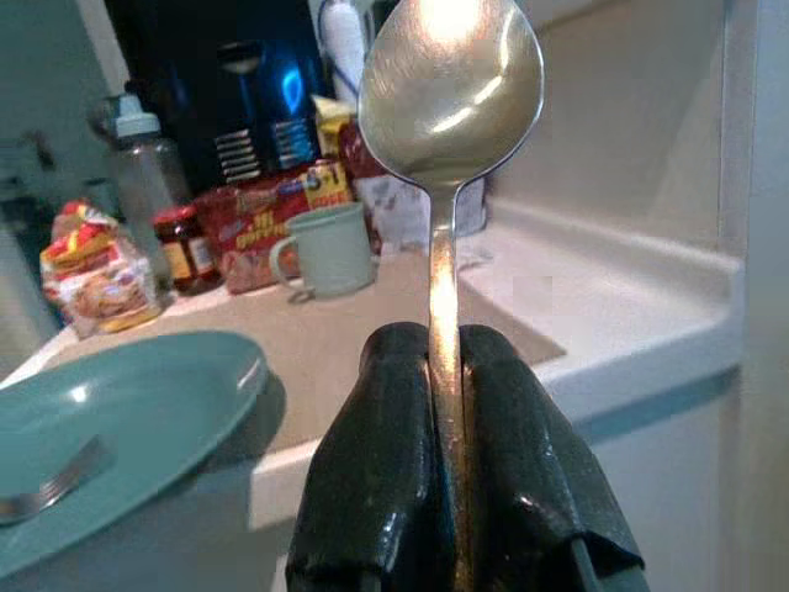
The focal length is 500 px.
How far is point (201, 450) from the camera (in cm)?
22.6
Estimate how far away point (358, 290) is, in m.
0.497
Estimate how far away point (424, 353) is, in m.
0.088
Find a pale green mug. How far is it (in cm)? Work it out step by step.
Location: (327, 252)
Opposite edges: (270, 264), (369, 244)
Size in the image = sqrt((369 - 270)**2 + (264 - 244)**2) = 101 px
Real size ~ 9.8 cm
Depth = focal length * real size / size in the image = 500 * 9.8 / 101 = 48.5 cm
